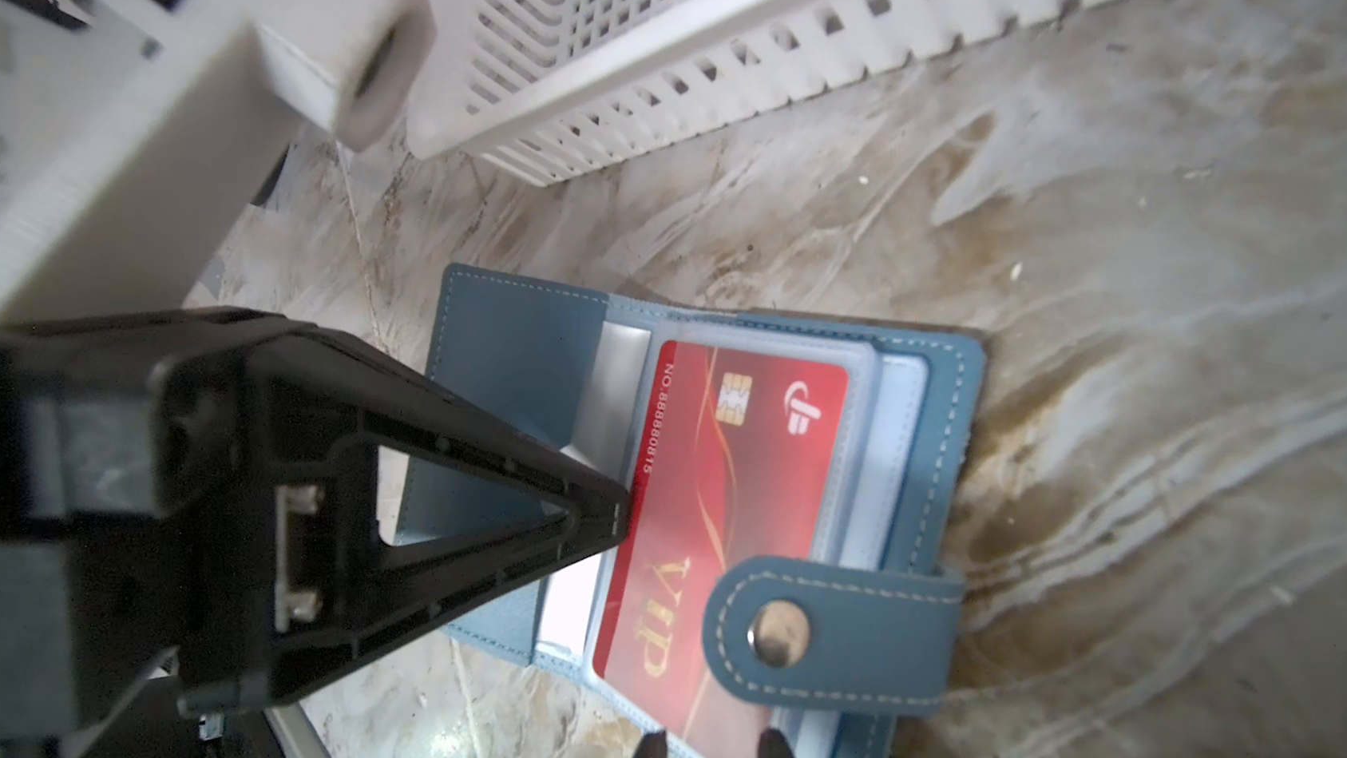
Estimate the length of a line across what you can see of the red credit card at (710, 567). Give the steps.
Real size ≈ 8.5 cm
Edge pixels: (674, 733), (757, 353)
Size in the image = sqrt((757 - 674)^2 + (733 - 353)^2) = 389 px
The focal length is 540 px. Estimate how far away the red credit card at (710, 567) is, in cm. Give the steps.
Depth = focal length * real size / size in the image = 540 * 8.5 / 389 = 11.8 cm
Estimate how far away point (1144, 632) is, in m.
0.086
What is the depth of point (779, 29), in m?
0.108
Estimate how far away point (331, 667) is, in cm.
10.8
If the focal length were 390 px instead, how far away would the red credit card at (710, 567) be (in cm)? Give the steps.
Depth = focal length * real size / size in the image = 390 * 8.5 / 389 = 8.5 cm
